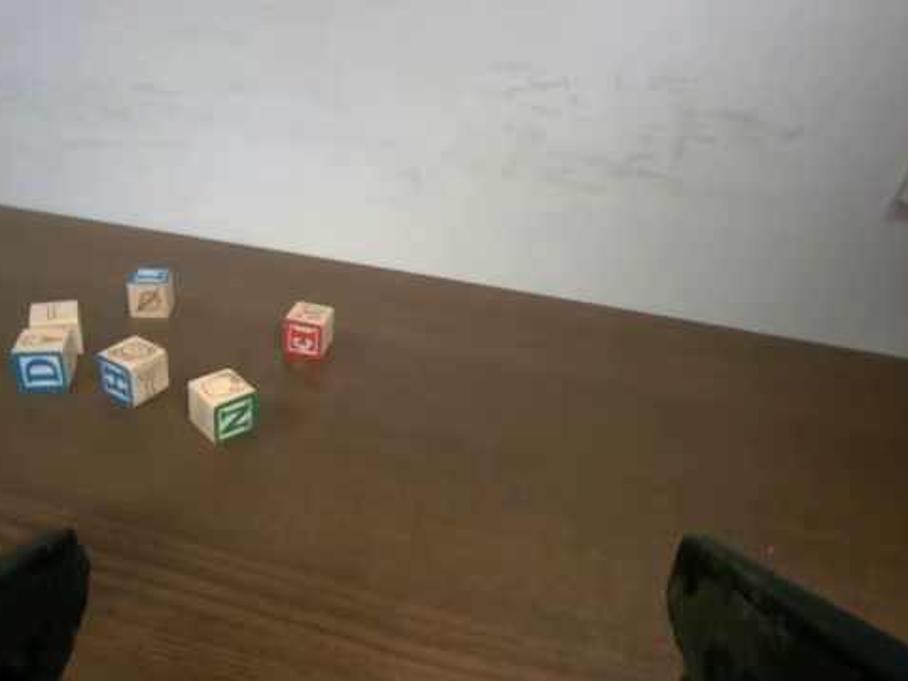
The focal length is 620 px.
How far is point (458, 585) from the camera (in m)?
0.30
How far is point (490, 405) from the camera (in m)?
0.44
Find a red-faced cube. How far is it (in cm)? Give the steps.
Location: (311, 318)
Endpoints: (305, 357), (311, 302)
Span in pixels = √((311 - 305)² + (357 - 302)²) = 55 px
Real span ≈ 4.2 cm
Distance = focal length · real span / span in pixels = 620 · 4.2 / 55 = 47.3 cm
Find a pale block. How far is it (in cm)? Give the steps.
Location: (222, 407)
Endpoints: (190, 416), (256, 394)
Span in pixels = √((256 - 190)² + (416 - 394)²) = 70 px
Real span ≈ 4.4 cm
Distance = focal length · real span / span in pixels = 620 · 4.4 / 70 = 39.0 cm
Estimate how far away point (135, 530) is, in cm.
30.8
